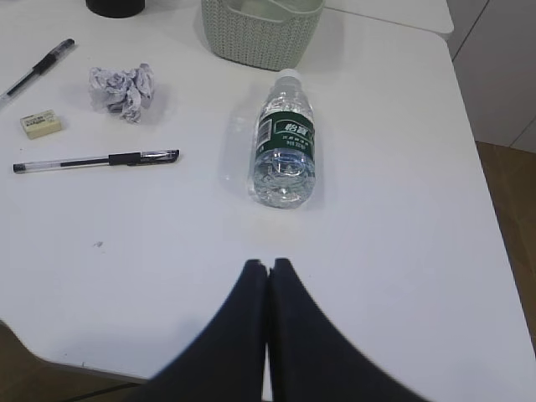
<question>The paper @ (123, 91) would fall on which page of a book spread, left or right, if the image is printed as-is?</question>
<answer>Left</answer>
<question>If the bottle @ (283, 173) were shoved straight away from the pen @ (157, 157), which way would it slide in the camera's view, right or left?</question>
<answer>Right</answer>
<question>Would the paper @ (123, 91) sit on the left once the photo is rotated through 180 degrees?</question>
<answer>No</answer>
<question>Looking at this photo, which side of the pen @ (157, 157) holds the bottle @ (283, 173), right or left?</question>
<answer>Right</answer>
